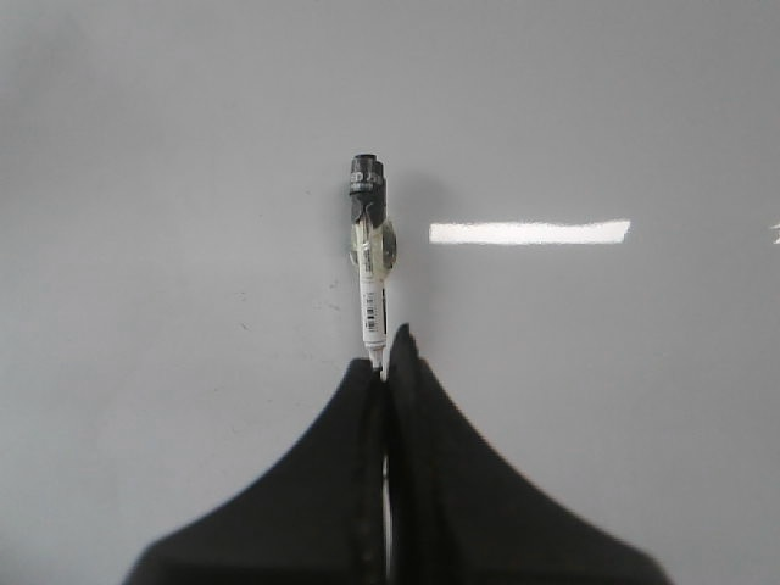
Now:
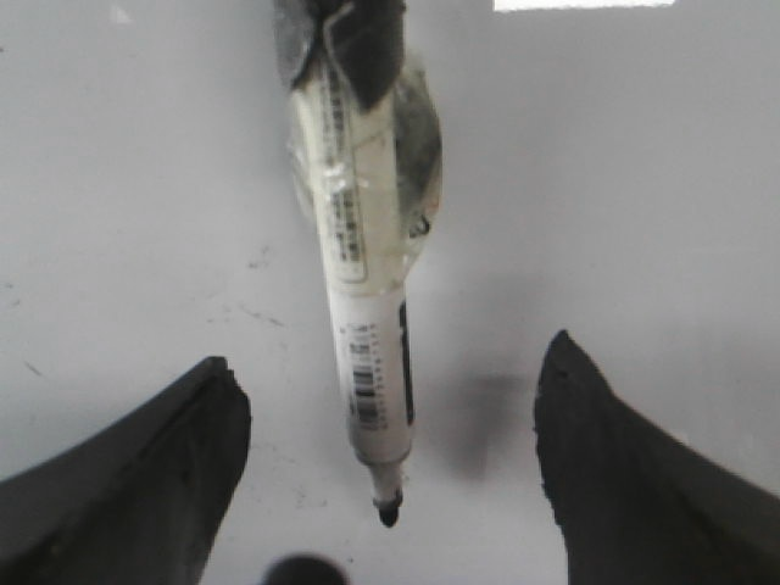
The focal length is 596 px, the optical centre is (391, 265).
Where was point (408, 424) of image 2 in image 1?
[385, 334]
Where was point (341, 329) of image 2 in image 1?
[364, 295]
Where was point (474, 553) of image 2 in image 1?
hidden
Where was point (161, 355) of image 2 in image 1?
[293, 322]
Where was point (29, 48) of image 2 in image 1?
[269, 213]
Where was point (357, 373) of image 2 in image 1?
[368, 310]
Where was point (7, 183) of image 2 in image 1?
[252, 256]
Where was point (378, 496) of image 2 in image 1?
[374, 366]
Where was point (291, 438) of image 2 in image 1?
[339, 359]
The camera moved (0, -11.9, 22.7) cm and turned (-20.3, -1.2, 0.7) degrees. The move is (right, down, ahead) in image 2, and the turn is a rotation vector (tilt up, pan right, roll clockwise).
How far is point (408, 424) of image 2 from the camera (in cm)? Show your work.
Same point in image 1: (385, 334)
Lens distortion: small
Without the rotation = (385, 334) rotated by (20.3, 1.2, -0.7) degrees = (397, 120)
Disparity in y = 120 - 424 = -304 px
Pixels from centre = 120 - 265 = -145 px
Depth = (focal length * move down - pixels from centre * move ahead) / disparity = (596 * (-11.9) - (-145) * 22.7) / (-304) = (-7092.4 - (-3291.5)) / (-304) = -3800.9 / (-304) = 12.5 cm
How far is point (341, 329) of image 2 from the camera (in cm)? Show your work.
Same point in image 1: (364, 295)
Lens distortion: small
Without the rotation = (364, 295) rotated by (20.3, 1.2, -0.7) degrees = (375, 78)
Disparity in y = 78 - 329 = -251 px
Pixels from centre = 78 - 265 = -187 px
Depth = (focal length * move down - pixels from centre * move ahead) / disparity = (596 * (-11.9) - (-187) * 22.7) / (-251) = (-7092.4 - (-4244.9)) / (-251) = -2847.5 / (-251) = 11.3 cm
